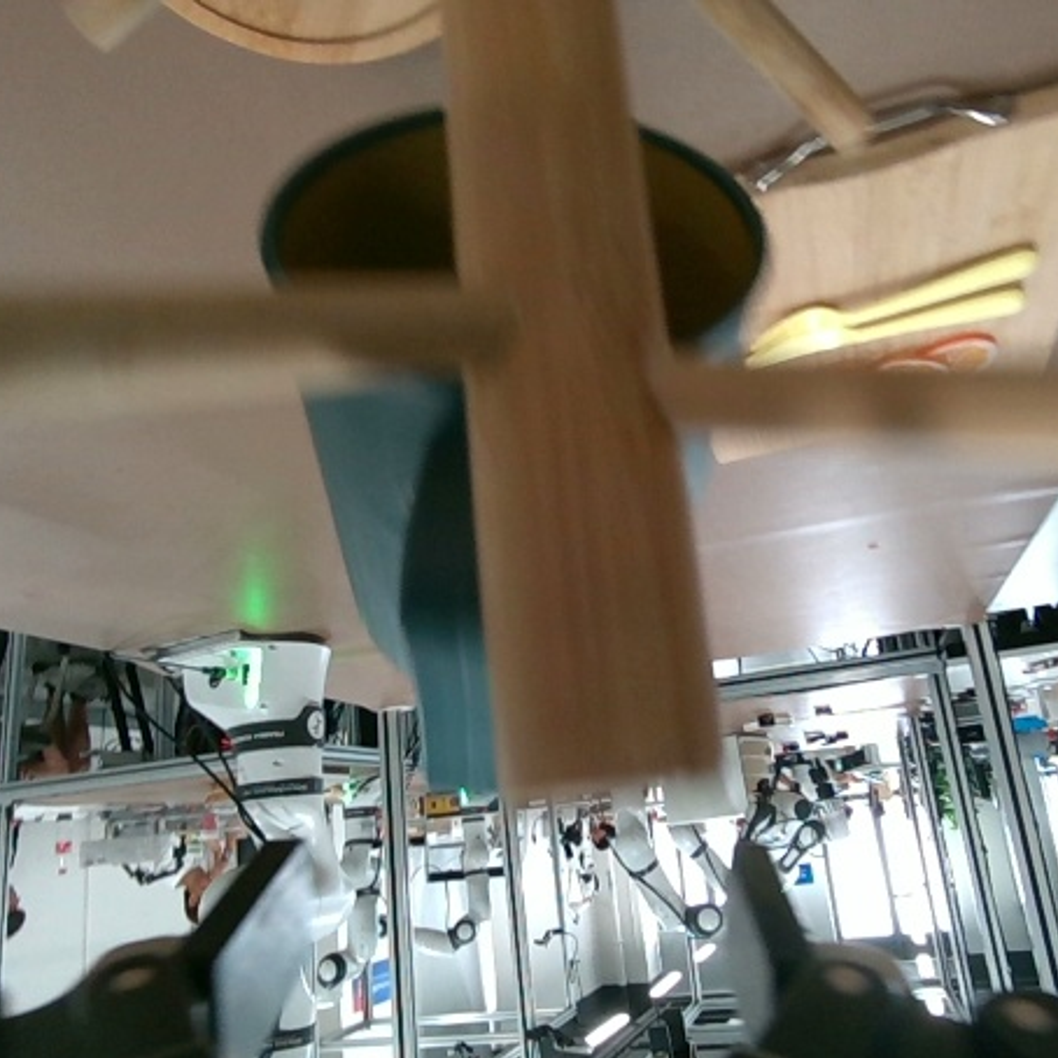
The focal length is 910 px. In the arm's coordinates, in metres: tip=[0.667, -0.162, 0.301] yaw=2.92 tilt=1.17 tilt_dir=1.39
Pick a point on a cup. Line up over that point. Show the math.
Cup: at (397, 499)
Going straight down, the gripper lands: above the image
Offset right in the image ≈ -0.006 m
Offset up in the image ≈ 0.060 m, after correcting for the viewing angle (in raw pixels, the point is below the landing spot)
Image right, in the arm's axes = (cos(yaw), sin(yaw)) = (cos(2.92), sin(2.92)) = (-0.976, 0.220)
Image up, in the arm's axes = (-sin(yaw), cos(yaw)) = (-0.220, -0.976)
Move = offset right × image right + offset up × image up = -0.006 × (-0.976, 0.220) + 0.060 × (-0.220, -0.976) = (-0.007, -0.060) m
Target = tip + move = (0.667, -0.162) + (-0.007, -0.060) = (0.660, -0.222) m
Distance to move = √((-0.007)² + (-0.060)²) = 0.060 m
Lined up before the move (within 0.02 m)? 0.060 ≥ 0.02, so no
